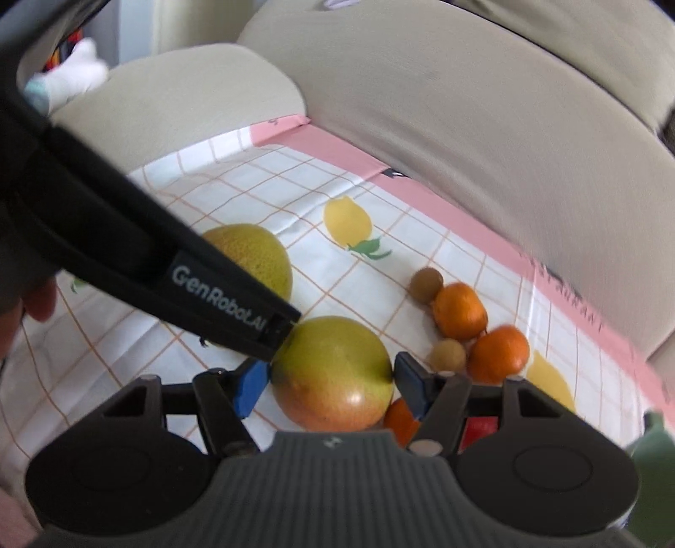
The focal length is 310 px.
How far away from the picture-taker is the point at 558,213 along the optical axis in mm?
355

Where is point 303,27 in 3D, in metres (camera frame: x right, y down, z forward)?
(-0.052, -0.455, 0.425)

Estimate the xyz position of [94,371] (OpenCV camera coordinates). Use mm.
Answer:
(-155, 57, 156)

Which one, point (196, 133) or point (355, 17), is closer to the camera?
point (196, 133)

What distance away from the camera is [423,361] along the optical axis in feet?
0.714

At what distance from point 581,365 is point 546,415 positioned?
28.5 cm

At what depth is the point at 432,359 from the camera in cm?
20.8

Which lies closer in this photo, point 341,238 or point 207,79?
point 341,238

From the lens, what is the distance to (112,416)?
0.061m

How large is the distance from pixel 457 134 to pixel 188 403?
1.479 feet

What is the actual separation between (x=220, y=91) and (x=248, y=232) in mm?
362

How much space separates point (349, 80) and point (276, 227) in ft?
1.083

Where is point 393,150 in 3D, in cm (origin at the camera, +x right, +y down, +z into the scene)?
(9.1, -20.0, 44.2)

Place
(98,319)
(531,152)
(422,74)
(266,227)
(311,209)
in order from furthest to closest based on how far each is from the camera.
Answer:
1. (422,74)
2. (531,152)
3. (311,209)
4. (266,227)
5. (98,319)

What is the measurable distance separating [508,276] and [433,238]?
0.095 metres

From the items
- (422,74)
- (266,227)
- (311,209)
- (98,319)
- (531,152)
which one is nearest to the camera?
(98,319)

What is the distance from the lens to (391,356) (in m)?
0.214

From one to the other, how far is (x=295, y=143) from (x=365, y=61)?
0.187 meters

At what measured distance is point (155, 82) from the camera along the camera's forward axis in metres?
0.334

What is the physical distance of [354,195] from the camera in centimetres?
32.8

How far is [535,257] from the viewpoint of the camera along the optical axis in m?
0.392

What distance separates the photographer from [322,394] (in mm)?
118

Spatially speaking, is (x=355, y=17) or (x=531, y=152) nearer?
(x=531, y=152)
